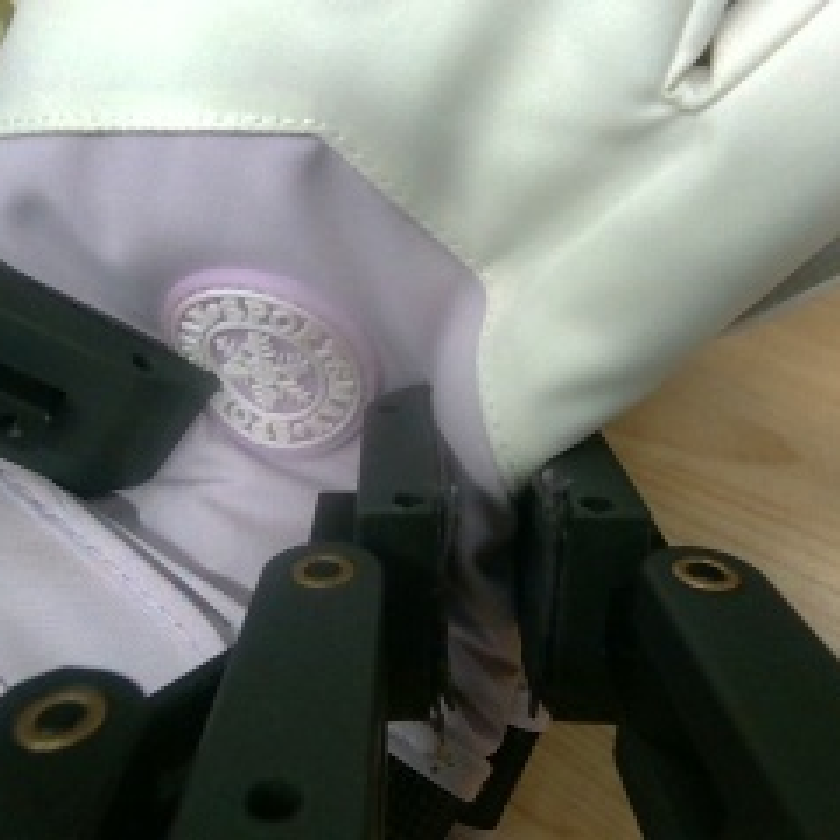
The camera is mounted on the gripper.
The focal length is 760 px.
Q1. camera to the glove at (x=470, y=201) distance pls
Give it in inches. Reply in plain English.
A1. The camera is separated from the glove at (x=470, y=201) by 3.0 in.

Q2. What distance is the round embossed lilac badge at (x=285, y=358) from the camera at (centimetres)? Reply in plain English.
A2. The range from the camera to the round embossed lilac badge at (x=285, y=358) is 9.0 cm.

